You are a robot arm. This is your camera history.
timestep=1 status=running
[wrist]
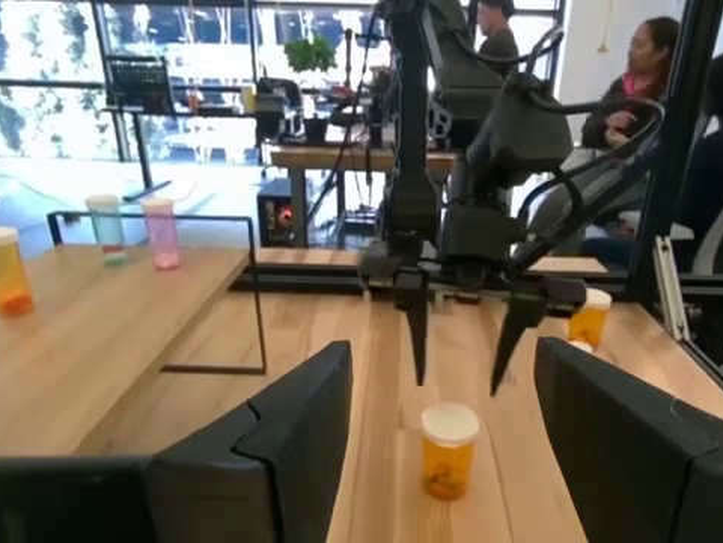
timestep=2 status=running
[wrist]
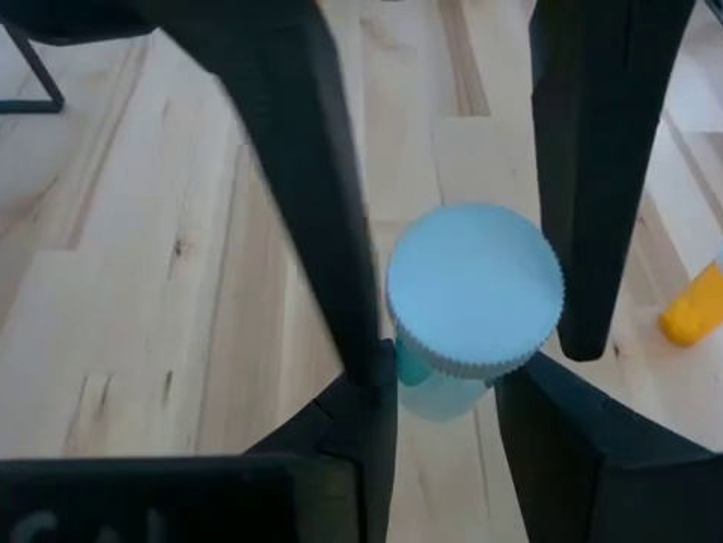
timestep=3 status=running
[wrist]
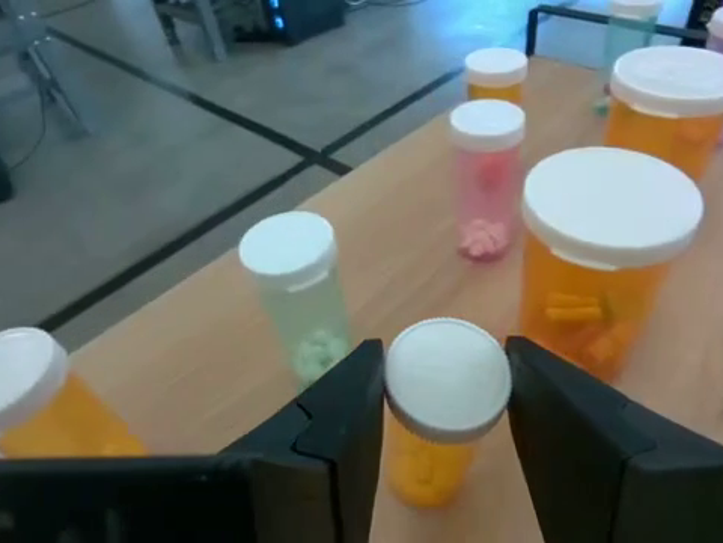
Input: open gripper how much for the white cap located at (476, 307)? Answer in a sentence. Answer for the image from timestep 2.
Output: The width across the white cap located at (476, 307) works out to 2.7 centimetres.
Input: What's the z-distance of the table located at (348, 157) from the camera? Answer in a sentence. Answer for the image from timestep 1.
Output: The table located at (348, 157) has a depth from the camera of 200.0 centimetres.
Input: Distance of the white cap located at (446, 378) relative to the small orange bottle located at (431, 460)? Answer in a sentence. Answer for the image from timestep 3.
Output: The direct distance between the small orange bottle located at (431, 460) and the white cap located at (446, 378) works out to 3.1 centimetres.
